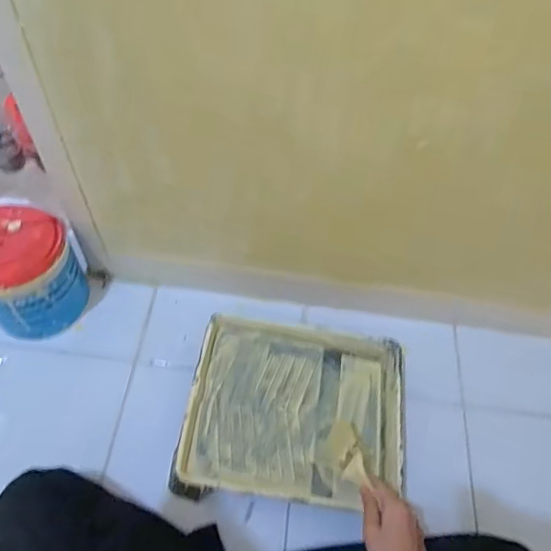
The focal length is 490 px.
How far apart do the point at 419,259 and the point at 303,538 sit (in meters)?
0.454

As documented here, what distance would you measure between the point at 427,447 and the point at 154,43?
78.5 cm

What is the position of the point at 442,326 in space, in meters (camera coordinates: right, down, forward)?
(0.328, 0.100, 0.973)

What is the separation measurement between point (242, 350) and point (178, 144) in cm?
37.9

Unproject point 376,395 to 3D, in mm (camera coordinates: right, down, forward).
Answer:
(178, 210, 881)

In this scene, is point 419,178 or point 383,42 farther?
point 419,178

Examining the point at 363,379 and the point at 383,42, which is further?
the point at 363,379

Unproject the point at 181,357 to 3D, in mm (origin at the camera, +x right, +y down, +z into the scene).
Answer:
(-173, 151, 920)

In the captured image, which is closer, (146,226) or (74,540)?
(74,540)

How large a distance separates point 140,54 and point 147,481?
2.113ft

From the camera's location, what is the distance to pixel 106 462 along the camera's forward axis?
811 mm

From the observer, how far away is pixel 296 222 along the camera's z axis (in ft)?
2.384

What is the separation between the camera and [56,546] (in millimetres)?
671

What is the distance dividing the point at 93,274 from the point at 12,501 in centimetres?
41.4

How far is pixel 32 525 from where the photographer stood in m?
0.673

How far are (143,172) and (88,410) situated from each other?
1.384ft

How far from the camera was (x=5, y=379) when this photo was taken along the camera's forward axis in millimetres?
864

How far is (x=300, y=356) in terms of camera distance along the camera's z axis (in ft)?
2.897

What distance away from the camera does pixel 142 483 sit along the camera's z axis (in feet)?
2.667

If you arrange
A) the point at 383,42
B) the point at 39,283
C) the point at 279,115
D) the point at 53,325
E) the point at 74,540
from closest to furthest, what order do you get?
the point at 383,42, the point at 279,115, the point at 74,540, the point at 39,283, the point at 53,325

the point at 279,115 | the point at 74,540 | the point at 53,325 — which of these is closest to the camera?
the point at 279,115

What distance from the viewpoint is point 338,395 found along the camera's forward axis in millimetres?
874

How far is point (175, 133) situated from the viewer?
2.133ft
